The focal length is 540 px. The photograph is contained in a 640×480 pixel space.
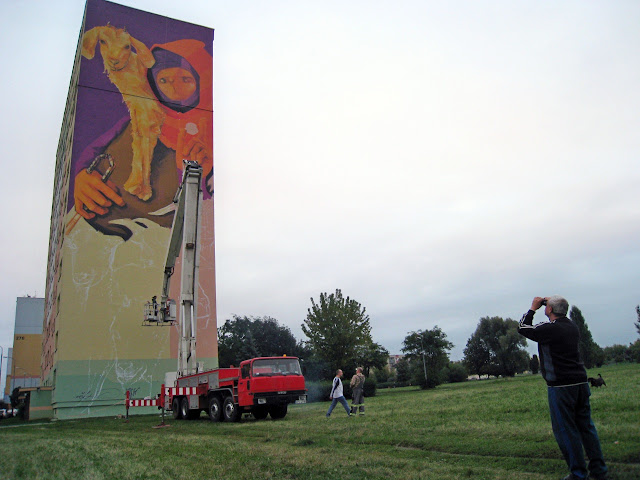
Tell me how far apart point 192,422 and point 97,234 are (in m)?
20.8

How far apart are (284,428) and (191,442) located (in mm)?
3447

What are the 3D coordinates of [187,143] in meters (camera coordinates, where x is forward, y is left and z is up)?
(42.09, 10.29, 7.49)

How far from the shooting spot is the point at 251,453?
973 cm

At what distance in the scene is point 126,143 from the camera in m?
39.2

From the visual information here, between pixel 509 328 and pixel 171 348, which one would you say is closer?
pixel 171 348

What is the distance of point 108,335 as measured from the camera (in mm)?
35719

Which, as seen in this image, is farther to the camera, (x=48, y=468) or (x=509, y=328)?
(x=509, y=328)

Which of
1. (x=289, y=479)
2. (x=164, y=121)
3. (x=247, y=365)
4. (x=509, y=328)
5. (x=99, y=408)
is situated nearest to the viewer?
(x=289, y=479)

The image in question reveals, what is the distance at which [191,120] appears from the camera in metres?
42.8

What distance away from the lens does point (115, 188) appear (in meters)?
38.2

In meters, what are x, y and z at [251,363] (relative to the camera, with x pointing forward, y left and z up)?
(19.19, 2.42, -4.37)

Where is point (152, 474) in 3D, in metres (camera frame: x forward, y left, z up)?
(7.76, 2.40, -3.36)

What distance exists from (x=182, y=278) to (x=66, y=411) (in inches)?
640

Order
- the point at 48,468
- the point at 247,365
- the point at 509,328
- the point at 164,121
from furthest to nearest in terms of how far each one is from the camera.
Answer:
1. the point at 509,328
2. the point at 164,121
3. the point at 247,365
4. the point at 48,468

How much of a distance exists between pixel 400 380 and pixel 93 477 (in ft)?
197

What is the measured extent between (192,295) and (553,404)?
63.9 feet

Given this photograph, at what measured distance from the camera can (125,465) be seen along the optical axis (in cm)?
862

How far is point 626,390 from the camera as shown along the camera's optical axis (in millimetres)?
15680

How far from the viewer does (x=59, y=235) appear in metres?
42.8

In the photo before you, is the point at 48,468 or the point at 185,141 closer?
the point at 48,468

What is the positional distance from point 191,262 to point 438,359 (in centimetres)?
3392

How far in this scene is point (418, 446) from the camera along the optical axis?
32.2ft
